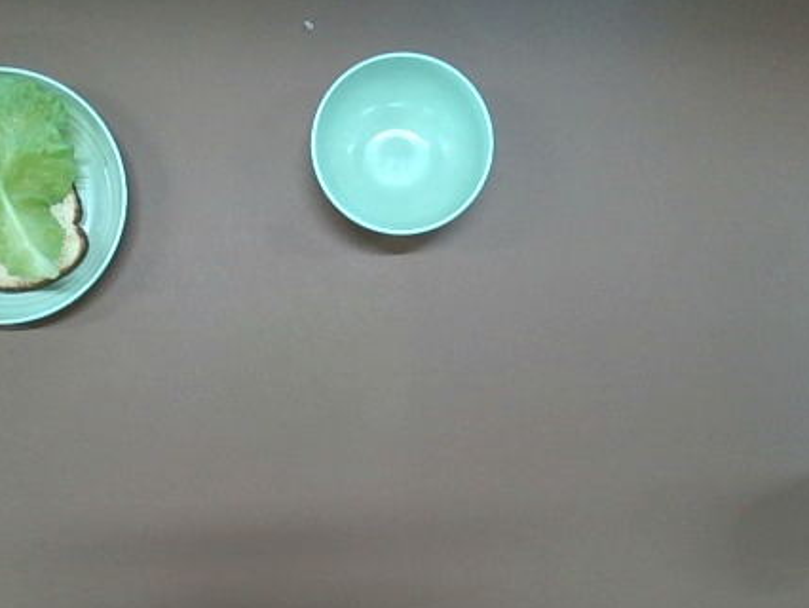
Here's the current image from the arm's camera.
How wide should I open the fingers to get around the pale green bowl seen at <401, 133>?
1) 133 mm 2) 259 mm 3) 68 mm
1)
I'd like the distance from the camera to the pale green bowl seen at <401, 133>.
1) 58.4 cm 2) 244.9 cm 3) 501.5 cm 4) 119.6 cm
1)
